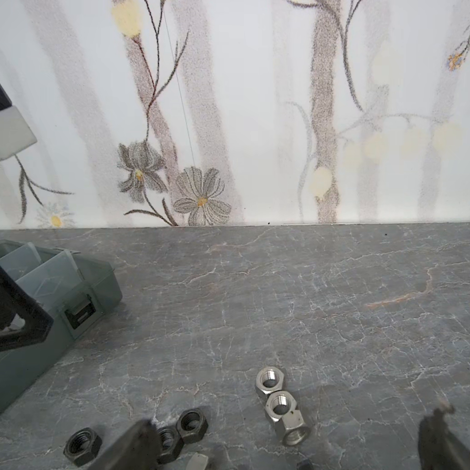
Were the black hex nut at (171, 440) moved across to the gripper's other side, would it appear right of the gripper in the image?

yes

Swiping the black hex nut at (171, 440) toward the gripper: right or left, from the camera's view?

right

